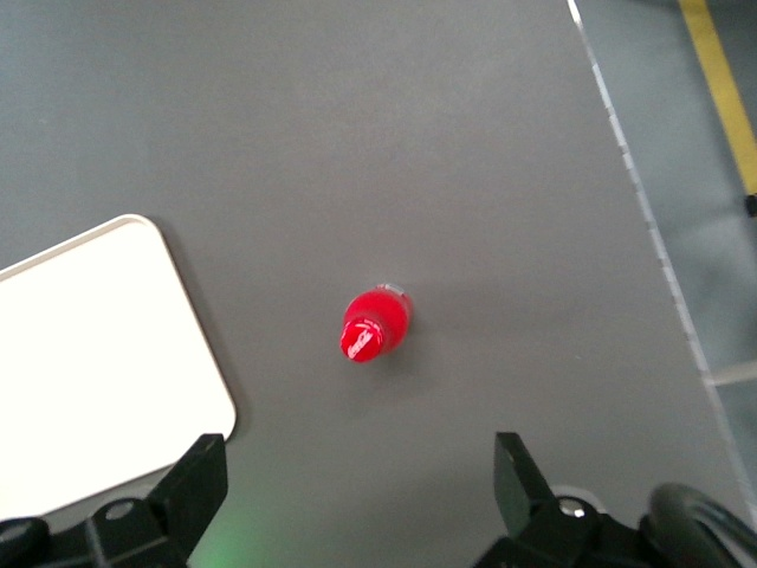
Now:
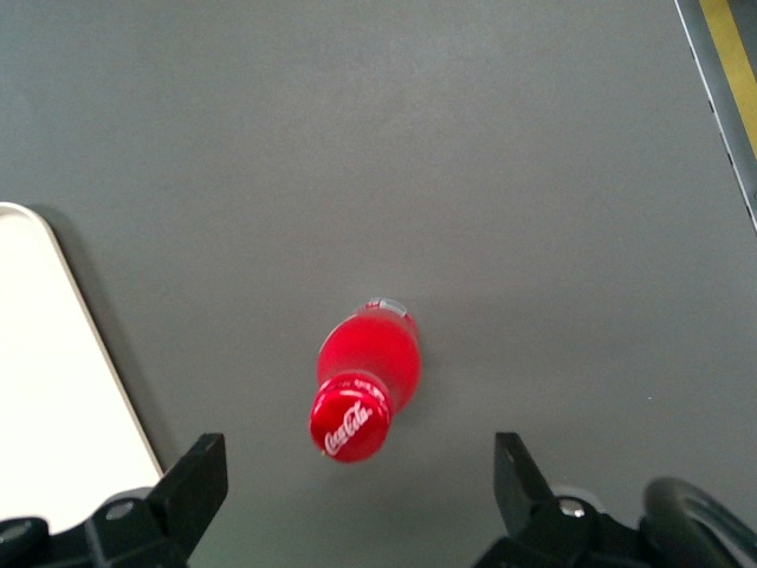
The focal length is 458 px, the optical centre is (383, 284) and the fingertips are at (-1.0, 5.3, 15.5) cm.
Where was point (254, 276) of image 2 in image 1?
[298, 266]
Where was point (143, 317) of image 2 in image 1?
[222, 296]
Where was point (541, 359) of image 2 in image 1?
[505, 329]
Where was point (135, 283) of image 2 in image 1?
[217, 271]
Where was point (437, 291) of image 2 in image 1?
[427, 279]
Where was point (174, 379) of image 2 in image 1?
[242, 340]
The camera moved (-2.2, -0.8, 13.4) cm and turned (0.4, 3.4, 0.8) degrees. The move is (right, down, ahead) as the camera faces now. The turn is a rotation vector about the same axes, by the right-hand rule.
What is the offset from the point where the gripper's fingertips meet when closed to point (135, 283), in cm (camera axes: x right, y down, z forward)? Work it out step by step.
In image 1: (217, 271)
Lens distortion: small
Corrected for the turn = (217, 271) rotated by (-0.4, -3.4, -0.8) degrees = (185, 276)
Parallax in x = 185 − 135 = 50 px
Pixels from centre = 185 − 383 = -198 px
Depth = (focal length × move right − pixels from centre × move ahead) ÷ parallax = (458 × (-2.2) − (-198) × 13.4) ÷ 50 = (-1007.6 − (-2653.2)) ÷ 50 = 1645.6 ÷ 50 = 32.9 cm
Right of the camera ≈ -18.1 cm
Down from the camera ≈ -0.1 cm
From the fingertips = (right, down, depth) − fingertips = (-18.1, -0.1, 32.9) − (-1.0, 5.3, 15.5) = (-17.1, -5.4, 17.4) cm
Between the fingers? no
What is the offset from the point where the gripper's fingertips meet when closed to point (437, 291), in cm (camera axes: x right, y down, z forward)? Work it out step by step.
In image 1: (427, 279)
Lens distortion: small
Corrected for the turn = (427, 279) rotated by (-0.4, -3.4, -0.8) degrees = (400, 282)
Parallax in x = 400 − 437 = -37 px
Pixels from centre = 400 − 383 = 17 px
Depth = (focal length × move right − pixels from centre × move ahead) ÷ parallax = (458 × (-2.2) − 17 × 13.4) ÷ (-37) = (-1007.6 − 227.8) ÷ (-37) = -1235.4 ÷ (-37) = 33.4 cm
Right of the camera = (x − centre x) × depth ÷ focal length = (437 − 383) × 33.4 ÷ 458 = 3.9 cm
Down from the camera = (y − centre y) × depth ÷ focal length = (291 − 284) × 33.4 ÷ 458 = 0.5 cm
From the fingertips = (right, down, depth) − fingertips = (3.9, 0.5, 33.4) − (-1.0, 5.3, 15.5) = (4.9, -4.8, 17.9) cm
Between the fingers? no
